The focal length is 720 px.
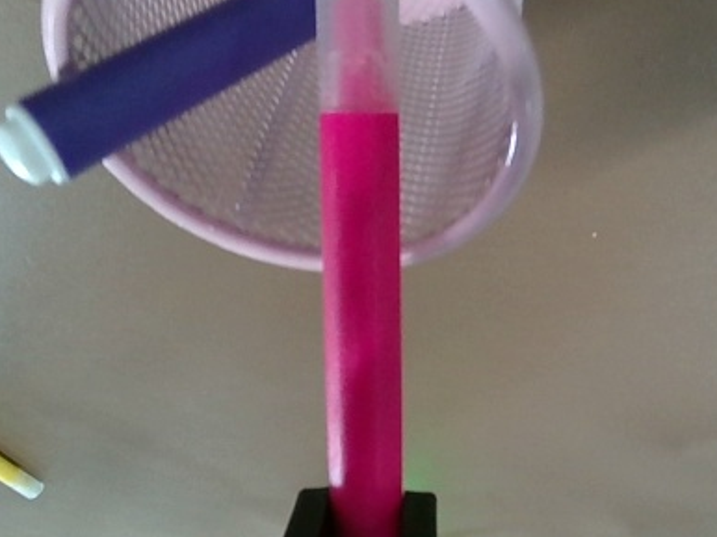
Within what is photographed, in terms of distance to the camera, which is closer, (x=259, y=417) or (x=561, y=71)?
(x=561, y=71)

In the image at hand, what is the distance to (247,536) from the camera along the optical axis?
0.68m

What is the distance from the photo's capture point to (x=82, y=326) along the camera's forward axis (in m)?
0.41

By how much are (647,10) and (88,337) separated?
33.9 centimetres

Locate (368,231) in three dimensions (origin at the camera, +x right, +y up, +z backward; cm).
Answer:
(0.2, 0.6, -12.0)

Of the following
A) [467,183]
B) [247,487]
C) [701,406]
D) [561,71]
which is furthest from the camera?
[247,487]

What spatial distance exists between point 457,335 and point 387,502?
22.3cm

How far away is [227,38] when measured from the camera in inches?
4.89

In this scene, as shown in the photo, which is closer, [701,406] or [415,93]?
[415,93]

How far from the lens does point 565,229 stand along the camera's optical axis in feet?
0.93

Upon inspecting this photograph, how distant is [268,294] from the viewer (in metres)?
0.35

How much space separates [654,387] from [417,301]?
137 millimetres

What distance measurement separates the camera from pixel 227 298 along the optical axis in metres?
0.36

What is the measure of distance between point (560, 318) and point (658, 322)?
4.5 centimetres

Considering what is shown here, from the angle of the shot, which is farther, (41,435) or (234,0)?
(41,435)

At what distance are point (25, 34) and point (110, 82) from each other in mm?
160

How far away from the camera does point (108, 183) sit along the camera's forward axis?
30.8 centimetres

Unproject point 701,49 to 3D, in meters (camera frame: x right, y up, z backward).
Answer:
(0.104, 0.067, -0.210)

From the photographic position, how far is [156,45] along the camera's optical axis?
0.401 feet

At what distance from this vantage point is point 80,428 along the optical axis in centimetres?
52.9

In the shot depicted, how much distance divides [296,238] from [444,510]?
1.431ft

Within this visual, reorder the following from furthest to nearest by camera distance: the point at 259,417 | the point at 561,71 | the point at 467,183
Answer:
1. the point at 259,417
2. the point at 561,71
3. the point at 467,183

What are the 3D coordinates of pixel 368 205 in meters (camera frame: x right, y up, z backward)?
(0.002, 0.010, -0.119)
